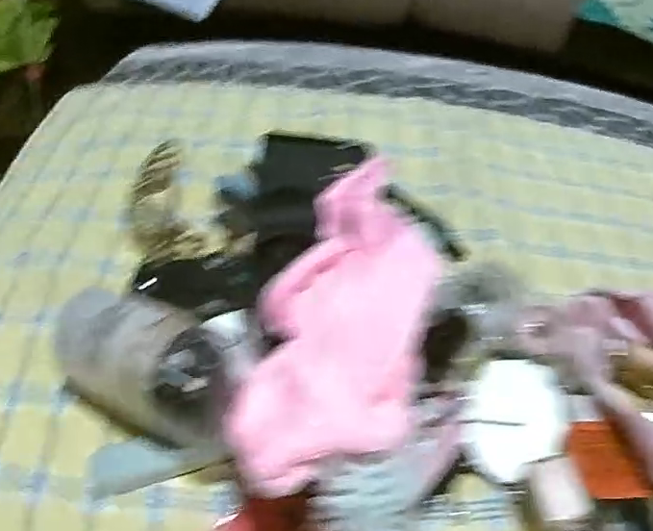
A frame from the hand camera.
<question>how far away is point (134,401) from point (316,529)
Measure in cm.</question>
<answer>approx 8.9 centimeters</answer>
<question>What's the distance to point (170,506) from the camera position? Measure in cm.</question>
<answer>Roughly 22.8 centimeters.</answer>
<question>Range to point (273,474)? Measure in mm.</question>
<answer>The camera is 183 millimeters from point (273,474).</answer>
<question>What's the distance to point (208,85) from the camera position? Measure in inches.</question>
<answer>20.1 inches or so.</answer>
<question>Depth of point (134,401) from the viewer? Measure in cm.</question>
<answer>Looks like 22.5 centimeters.</answer>
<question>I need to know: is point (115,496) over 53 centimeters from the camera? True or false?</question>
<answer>False</answer>
